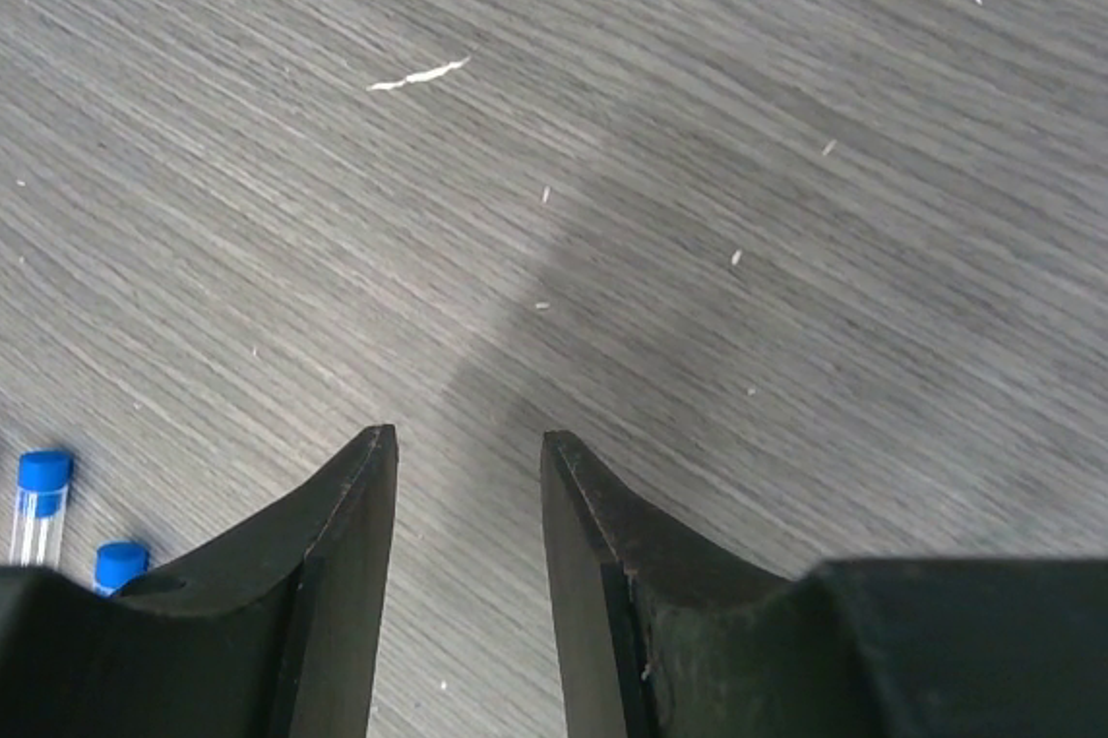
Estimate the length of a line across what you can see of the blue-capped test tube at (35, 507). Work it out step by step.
True span: about 1.3 cm
Edges: (16, 505), (64, 510)
Span in the image = sqrt((64 - 16)^2 + (510 - 505)^2) = 48 px
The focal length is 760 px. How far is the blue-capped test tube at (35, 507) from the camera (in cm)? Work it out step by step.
Depth = focal length * true span / span in the image = 760 * 1.3 / 48 = 20.6 cm
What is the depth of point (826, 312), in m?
0.152
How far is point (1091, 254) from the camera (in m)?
0.137
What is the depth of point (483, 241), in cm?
17.5
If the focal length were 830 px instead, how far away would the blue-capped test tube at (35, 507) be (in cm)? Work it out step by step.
Depth = focal length * true span / span in the image = 830 * 1.3 / 48 = 22.5 cm
